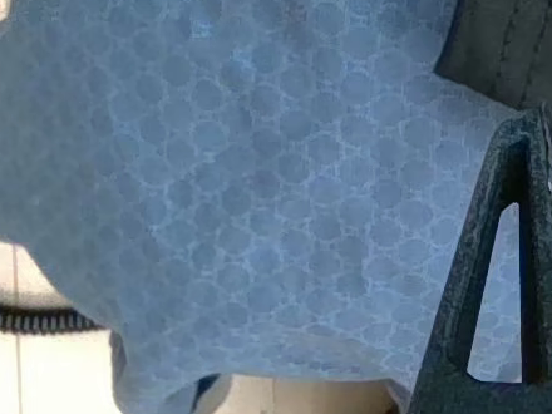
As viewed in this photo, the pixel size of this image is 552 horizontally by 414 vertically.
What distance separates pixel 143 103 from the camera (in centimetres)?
19.2

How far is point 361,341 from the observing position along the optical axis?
0.200m

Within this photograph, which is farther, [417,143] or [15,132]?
[15,132]

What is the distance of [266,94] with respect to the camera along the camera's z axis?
0.181m

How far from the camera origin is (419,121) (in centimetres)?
17.5

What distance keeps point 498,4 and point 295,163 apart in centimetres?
5.7

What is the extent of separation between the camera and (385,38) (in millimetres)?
171

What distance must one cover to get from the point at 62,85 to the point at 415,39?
0.083 m

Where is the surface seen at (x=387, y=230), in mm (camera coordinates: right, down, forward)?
(25, 5, 184)

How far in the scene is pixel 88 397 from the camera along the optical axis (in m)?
0.726

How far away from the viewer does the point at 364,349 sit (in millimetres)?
203

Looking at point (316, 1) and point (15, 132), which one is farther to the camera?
point (15, 132)

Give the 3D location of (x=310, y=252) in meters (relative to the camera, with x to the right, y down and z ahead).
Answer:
(0.008, 0.010, 0.189)

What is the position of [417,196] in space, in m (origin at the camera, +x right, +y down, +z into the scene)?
(0.031, -0.002, 0.181)

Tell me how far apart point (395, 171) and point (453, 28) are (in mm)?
36

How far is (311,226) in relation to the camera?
7.36 inches

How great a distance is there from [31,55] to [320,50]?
0.071 meters

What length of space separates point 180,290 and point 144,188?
0.025 metres

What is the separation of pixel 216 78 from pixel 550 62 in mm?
72

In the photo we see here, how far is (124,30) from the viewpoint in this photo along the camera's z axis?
0.190 meters
